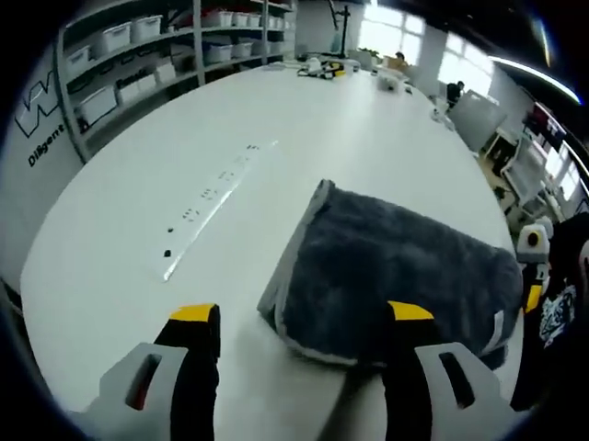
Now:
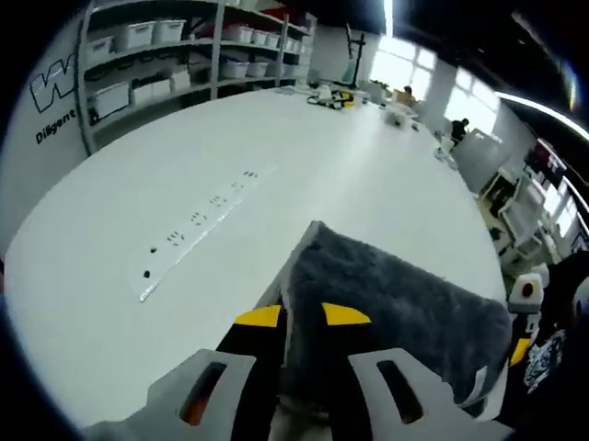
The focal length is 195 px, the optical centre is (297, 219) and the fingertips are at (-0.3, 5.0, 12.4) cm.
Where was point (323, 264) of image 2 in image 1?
[334, 219]
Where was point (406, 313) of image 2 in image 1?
[419, 260]
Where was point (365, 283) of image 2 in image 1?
[377, 234]
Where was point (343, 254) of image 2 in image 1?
[352, 209]
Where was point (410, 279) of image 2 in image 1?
[420, 228]
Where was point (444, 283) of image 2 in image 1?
[452, 231]
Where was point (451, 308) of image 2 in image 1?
[461, 255]
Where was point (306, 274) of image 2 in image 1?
[319, 229]
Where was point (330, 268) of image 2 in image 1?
[342, 223]
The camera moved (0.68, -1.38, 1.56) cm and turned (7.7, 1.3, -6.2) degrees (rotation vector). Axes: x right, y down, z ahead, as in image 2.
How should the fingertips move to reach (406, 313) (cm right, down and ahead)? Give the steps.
Same point in image 1: (419, 260)
Lens distortion: too large to triangulate
Estimated depth ≈ 15.7 cm
Right of the camera ≈ 10.9 cm
Down from the camera ≈ 9.5 cm
Offset = (right, down, depth) - fingertips = (10.9, 9.5, 15.7) - (-0.3, 5.0, 12.4) = (11.2, 4.5, 3.3) cm
If I closed now, would that point be between the fingertips? no
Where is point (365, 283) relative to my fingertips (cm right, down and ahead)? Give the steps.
Same point in image 1: (377, 234)
Lens distortion: too large to triangulate
Estimated depth ≈ 18.2 cm
Right of the camera ≈ 6.9 cm
Down from the camera ≈ 6.5 cm
Offset = (right, down, depth) - fingertips = (6.9, 6.5, 18.2) - (-0.3, 5.0, 12.4) = (7.2, 1.5, 5.8) cm
If I closed now, would that point be between the fingertips? no
